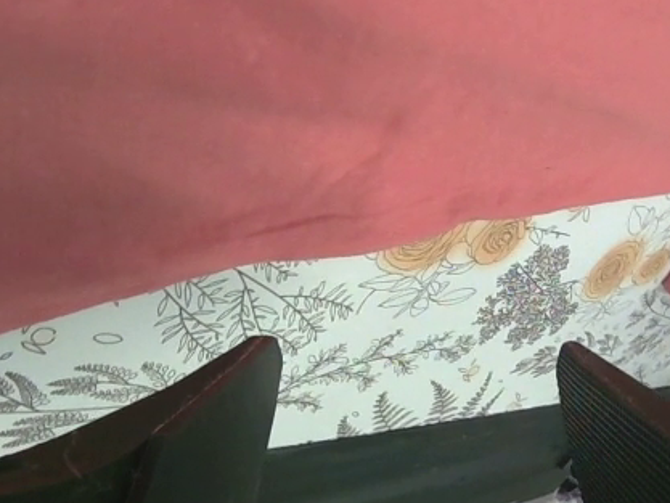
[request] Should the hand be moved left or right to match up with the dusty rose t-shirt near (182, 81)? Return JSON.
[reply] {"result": "left"}
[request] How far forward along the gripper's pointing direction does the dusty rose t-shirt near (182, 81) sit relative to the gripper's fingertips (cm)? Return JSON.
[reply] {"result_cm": 3.7}
